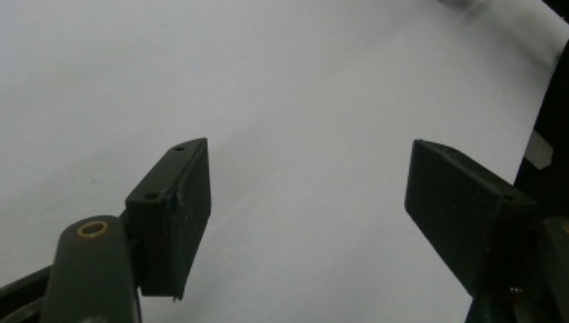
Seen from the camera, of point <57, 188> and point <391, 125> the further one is point <391, 125>.
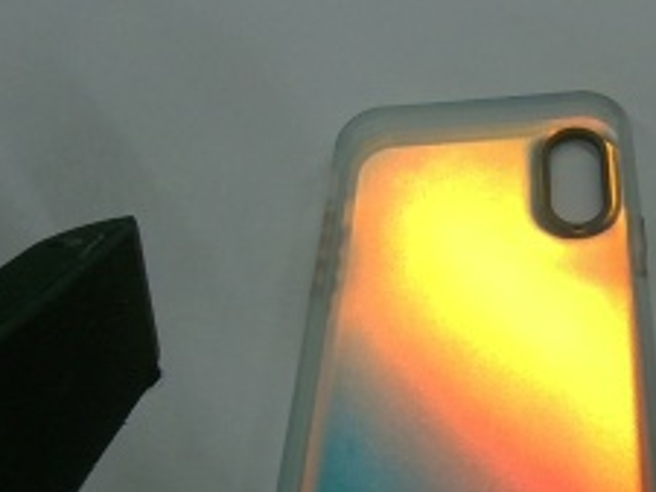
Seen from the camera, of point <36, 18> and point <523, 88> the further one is point <36, 18>.
